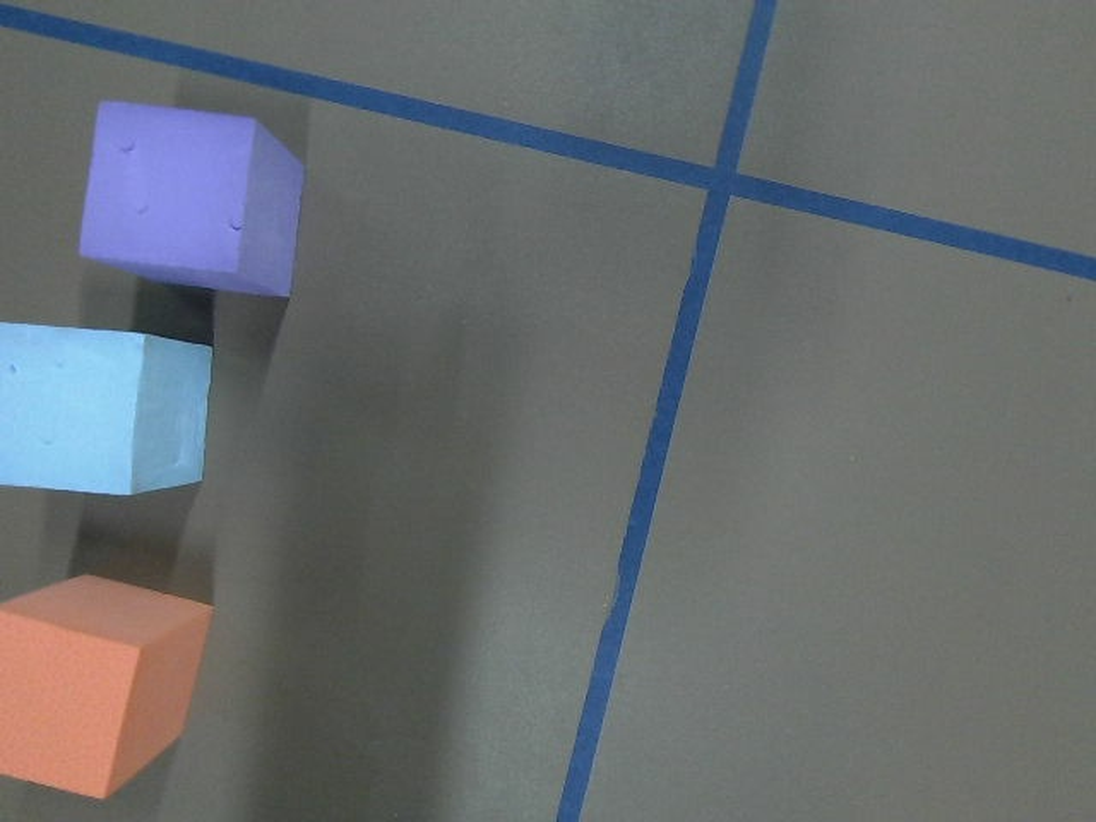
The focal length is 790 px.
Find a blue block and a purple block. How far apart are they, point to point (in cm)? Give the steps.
Blue block: pixel (100, 406), depth ≈ 29.3 cm
Purple block: pixel (192, 204), depth ≈ 29.7 cm
Difference across the image ≈ 8.3 cm
Depth difference = 29.7 - 29.3 = 0.4 cm
Total distance = √(difference across the image² + depth difference²) = √(8.3² + 0.4²) = 8.3 cm
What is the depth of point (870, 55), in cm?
35.5
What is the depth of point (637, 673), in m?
0.35
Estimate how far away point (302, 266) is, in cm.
35.6
